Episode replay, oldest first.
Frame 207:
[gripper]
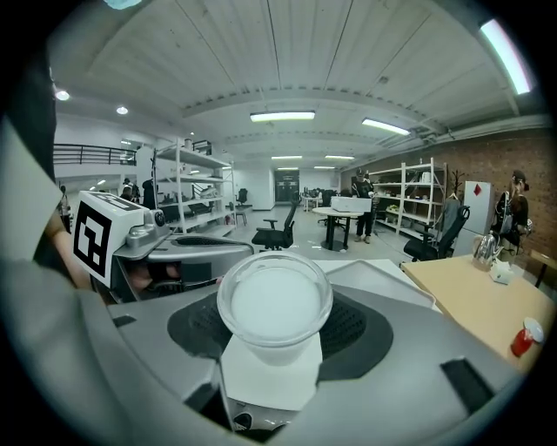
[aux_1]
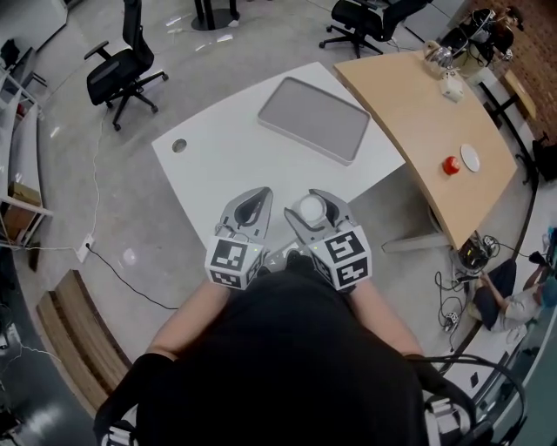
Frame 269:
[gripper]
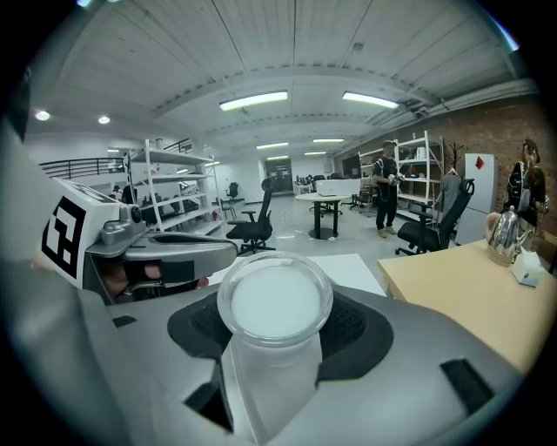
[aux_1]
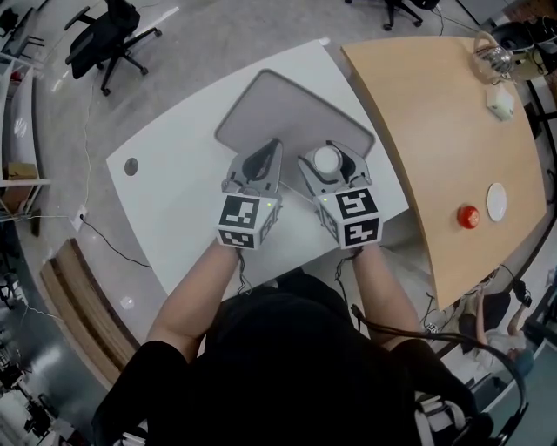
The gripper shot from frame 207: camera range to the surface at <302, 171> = 5.77 meters.
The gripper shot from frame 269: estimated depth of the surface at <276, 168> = 5.57 meters.
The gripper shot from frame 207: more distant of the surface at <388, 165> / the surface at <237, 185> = The surface at <237, 185>.
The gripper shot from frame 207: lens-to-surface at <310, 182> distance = 5.84 meters.
